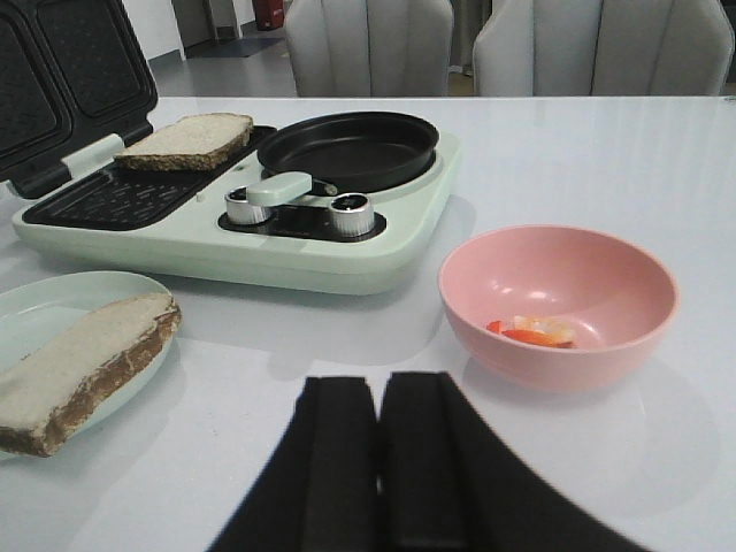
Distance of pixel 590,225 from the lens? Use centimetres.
around 50.3 cm
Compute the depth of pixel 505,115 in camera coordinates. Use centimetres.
around 77.6 cm
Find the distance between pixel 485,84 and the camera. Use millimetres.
around 1192 mm
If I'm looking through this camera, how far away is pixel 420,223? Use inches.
around 16.1 in
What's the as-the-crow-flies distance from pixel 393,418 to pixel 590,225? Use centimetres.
around 45.1 cm
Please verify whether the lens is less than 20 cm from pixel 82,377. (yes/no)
no
